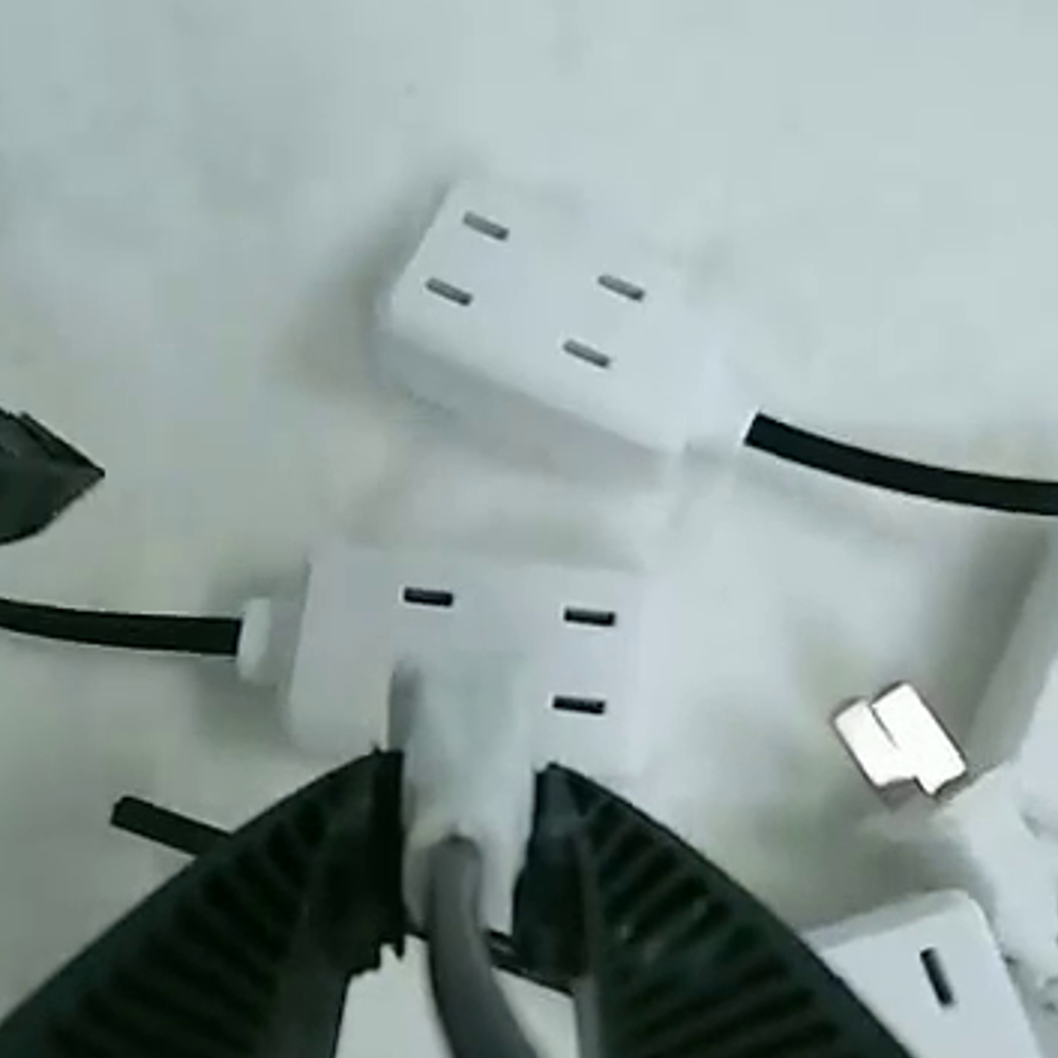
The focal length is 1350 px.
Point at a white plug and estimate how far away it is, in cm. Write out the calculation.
Location: (385, 609)
Edges: (244, 641), (641, 671)
Size in pixels = sqrt((641 - 244)**2 + (671 - 641)**2) = 398 px
Actual size ~ 5.6 cm
Depth = focal length * actual size / size in pixels = 1350 * 5.6 / 398 = 19.0 cm
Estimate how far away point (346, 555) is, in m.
0.19
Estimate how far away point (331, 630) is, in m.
0.19
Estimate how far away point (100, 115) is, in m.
0.22
